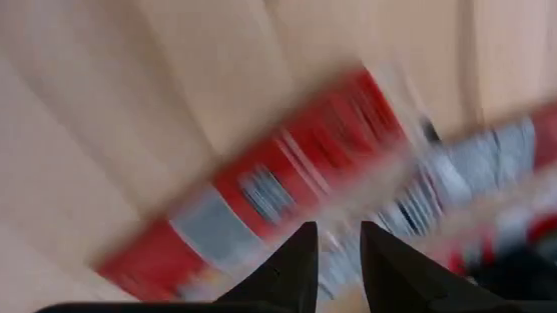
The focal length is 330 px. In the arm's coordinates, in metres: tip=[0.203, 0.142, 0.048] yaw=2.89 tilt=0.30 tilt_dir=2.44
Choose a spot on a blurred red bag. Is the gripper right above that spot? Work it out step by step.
Blurred red bag: pixel (294, 171)
Where the gripper would land: (309, 172)
Error right in the image ≈ -0.006 m
Error up in the image ≈ 0.000 m
Image right, in the arm's axes = (cos(yaw), sin(yaw)) = (cos(2.89), sin(2.89)) = (-0.969, 0.249)
Image up, in the arm's axes = (-sin(yaw), cos(yaw)) = (-0.249, -0.969)
Move = error right × image right + error up × image up = -0.006 × (-0.969, 0.249) + 0.000 × (-0.249, -0.969) = (0.006, -0.001) m
Target = tip + move = (0.203, 0.142) + (0.006, -0.001) = (0.209, 0.141) m
Length of the move = √(0.006² + (-0.001)²) = 0.006 m
Lined up (within 0.02 m)? 0.006 < 0.02, so yes
